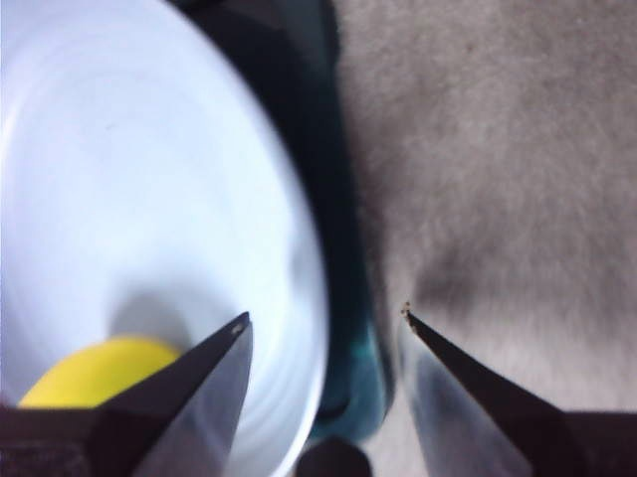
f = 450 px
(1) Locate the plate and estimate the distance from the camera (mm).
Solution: (150, 199), 177 millimeters
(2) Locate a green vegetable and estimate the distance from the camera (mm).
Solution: Not in this picture.
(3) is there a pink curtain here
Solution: No.
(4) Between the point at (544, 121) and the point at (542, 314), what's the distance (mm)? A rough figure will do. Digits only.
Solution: 54
